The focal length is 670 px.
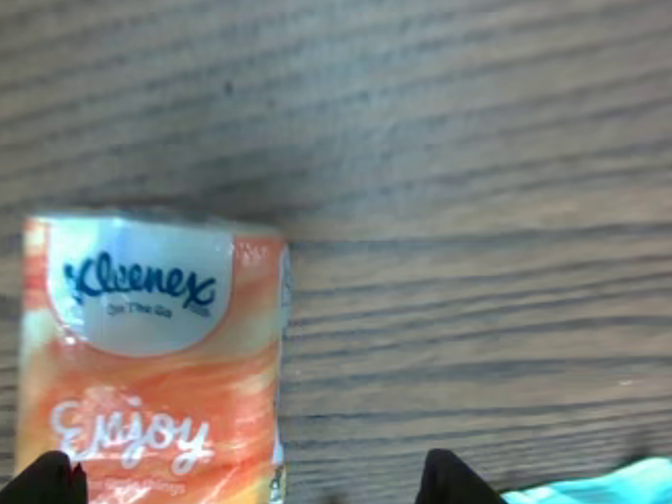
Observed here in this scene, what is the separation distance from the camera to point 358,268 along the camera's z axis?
158 mm

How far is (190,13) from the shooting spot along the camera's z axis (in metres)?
0.149

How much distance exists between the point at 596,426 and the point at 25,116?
153 mm

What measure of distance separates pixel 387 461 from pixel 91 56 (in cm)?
11.8

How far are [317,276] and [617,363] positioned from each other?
0.242 feet

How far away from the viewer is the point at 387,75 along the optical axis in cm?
15.6

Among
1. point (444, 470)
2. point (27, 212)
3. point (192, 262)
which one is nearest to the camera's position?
point (444, 470)

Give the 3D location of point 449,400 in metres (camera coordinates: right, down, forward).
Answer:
(0.026, 0.035, 0.163)

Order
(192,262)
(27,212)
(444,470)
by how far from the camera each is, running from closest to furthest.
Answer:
(444,470) < (192,262) < (27,212)

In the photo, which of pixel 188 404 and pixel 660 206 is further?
pixel 660 206

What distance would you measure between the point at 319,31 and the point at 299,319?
0.066 metres

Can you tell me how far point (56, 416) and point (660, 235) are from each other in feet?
0.462

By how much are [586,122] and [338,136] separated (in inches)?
2.25

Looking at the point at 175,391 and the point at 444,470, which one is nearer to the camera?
the point at 444,470

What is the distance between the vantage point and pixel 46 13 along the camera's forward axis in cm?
14.5

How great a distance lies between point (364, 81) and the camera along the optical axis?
0.155 metres

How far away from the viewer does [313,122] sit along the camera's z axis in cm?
15.5

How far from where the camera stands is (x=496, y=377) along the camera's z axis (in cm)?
16.4

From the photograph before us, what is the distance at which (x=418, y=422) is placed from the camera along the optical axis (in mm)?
162

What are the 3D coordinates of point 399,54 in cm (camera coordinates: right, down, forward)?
(1.4, -4.5, 15.6)

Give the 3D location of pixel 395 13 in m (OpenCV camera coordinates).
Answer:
(0.013, -0.054, 0.155)

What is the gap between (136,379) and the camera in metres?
0.125
